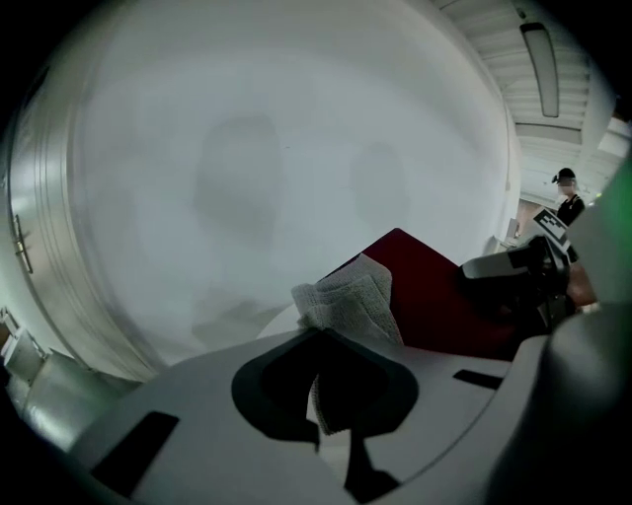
point (191,294) further than 20 centimetres from cam
A. Yes B. No
A
I want to know how far point (419,135) is from the camera.
A. 25.4 centimetres B. 57.0 centimetres C. 38.0 centimetres
C
Camera distance of point (212,266)?
A. 55.0 centimetres B. 88.3 centimetres C. 34.2 centimetres D. 141.8 centimetres
C
Where along the depth axis is point (180,258), counting from the camera?
A. 9.9 centimetres B. 21.0 centimetres C. 30.6 centimetres D. 14.5 centimetres
C
So which is further, point (282,126) or point (445,205)?
A. point (282,126) B. point (445,205)
B
